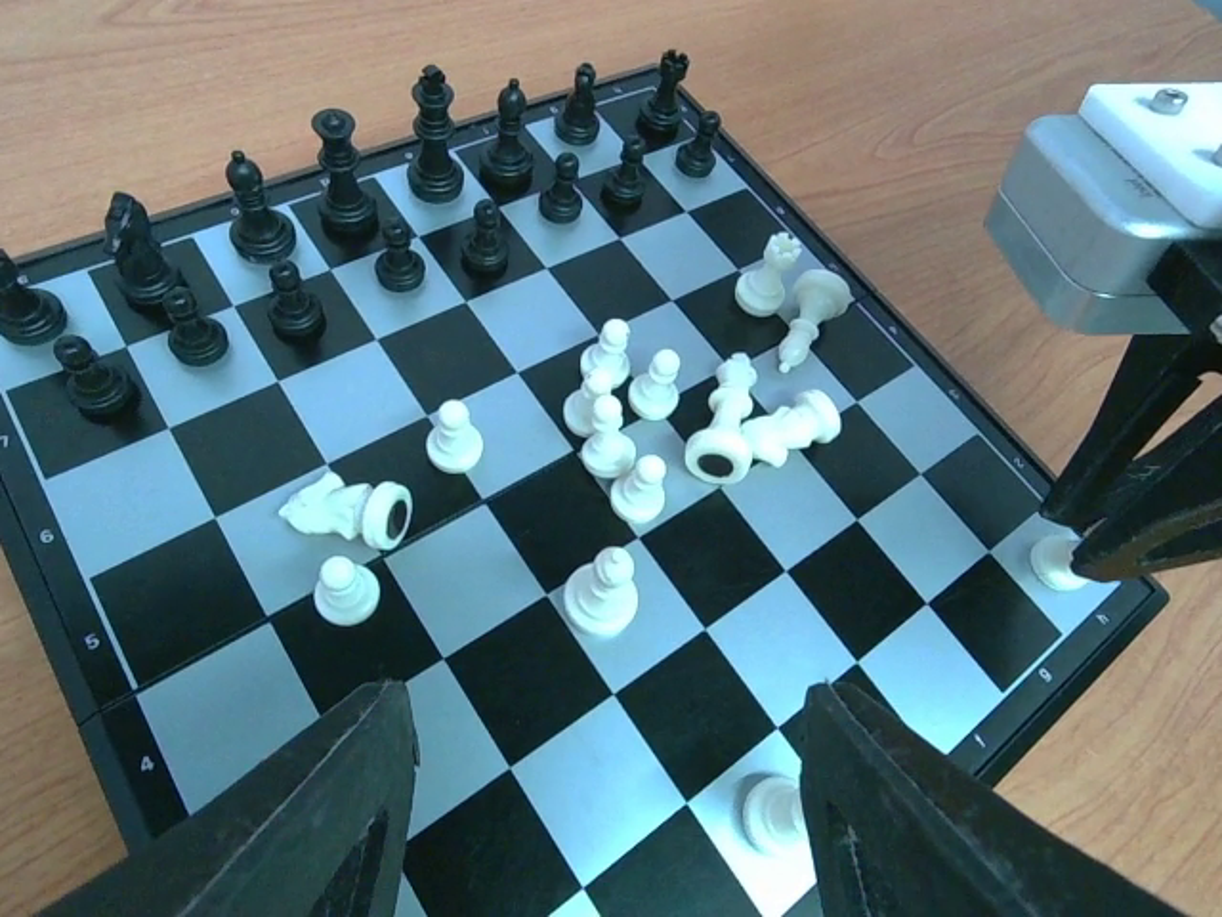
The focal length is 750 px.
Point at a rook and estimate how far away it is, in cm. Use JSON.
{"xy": [1054, 558], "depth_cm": 22.9}
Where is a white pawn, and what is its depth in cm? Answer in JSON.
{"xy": [602, 595], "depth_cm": 18.5}
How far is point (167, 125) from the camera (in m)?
0.277
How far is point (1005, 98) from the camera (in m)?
0.385
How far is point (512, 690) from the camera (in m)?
0.189
